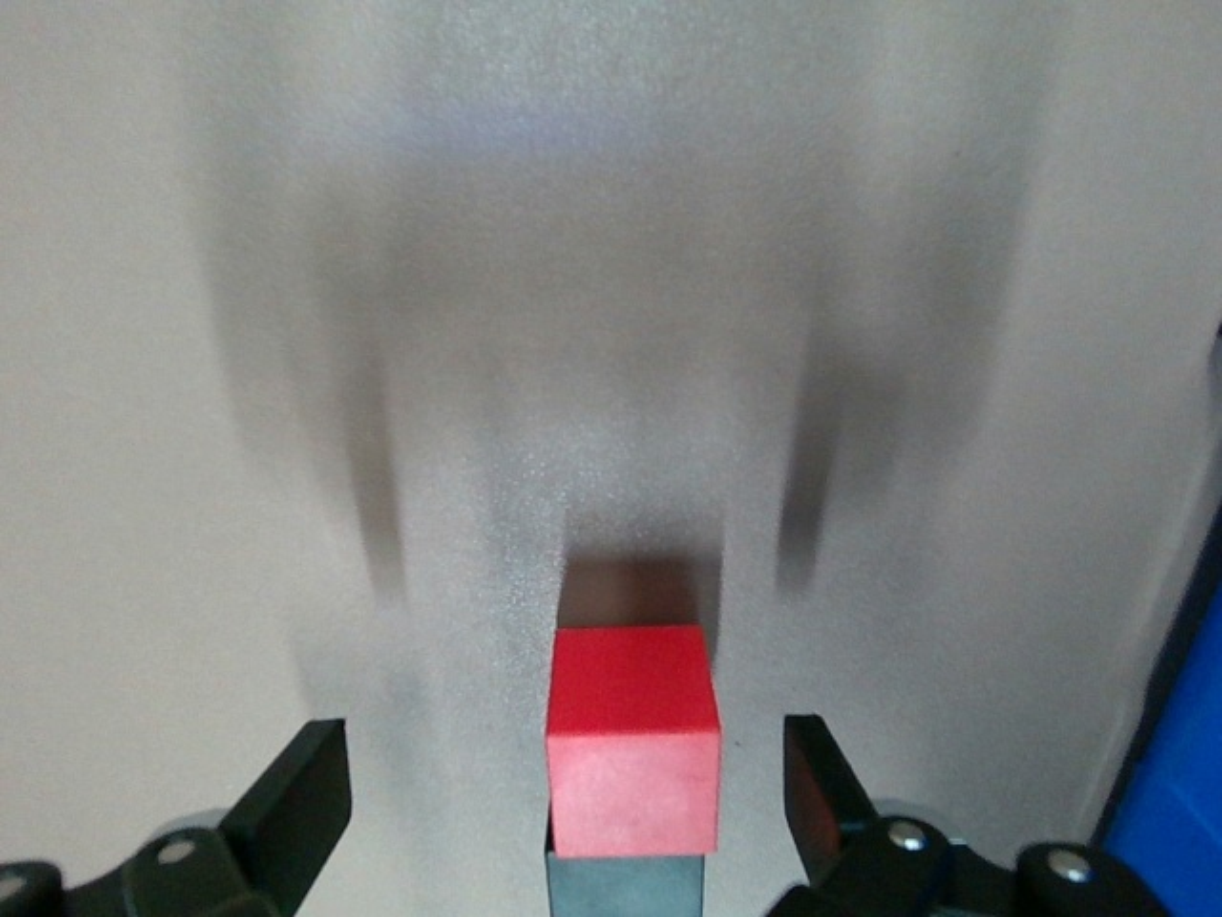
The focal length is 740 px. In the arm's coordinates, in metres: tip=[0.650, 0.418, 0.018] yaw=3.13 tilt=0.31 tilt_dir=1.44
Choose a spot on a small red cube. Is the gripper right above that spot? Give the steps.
Small red cube: pixel (632, 759)
Where the gripper would land: (566, 730)
Offset right in the image: about 0.015 m
Offset up in the image: about 0.009 m (as if seen from straight overhead; perspective puts the point's pixel below the landing spot)
Image right, in the arm's axes = (cos(yaw), sin(yaw)) = (cos(3.13), sin(3.13)) = (-1.000, 0.012)
Image up, in the arm's axes = (-sin(yaw), cos(yaw)) = (-0.012, -1.000)
Move = offset right * image right + offset up * image up = 0.015 * (-1.000, 0.012) + 0.009 * (-0.012, -1.000) = (-0.015, -0.009) m
Goal = tip + move = (0.650, 0.418) + (-0.015, -0.009) = (0.635, 0.409) m
Length of the move = sqrt((-0.015)^2 + (-0.009)^2) = 0.017 m
Lined up (within 0.02 m)? 0.017 < 0.02, so yes
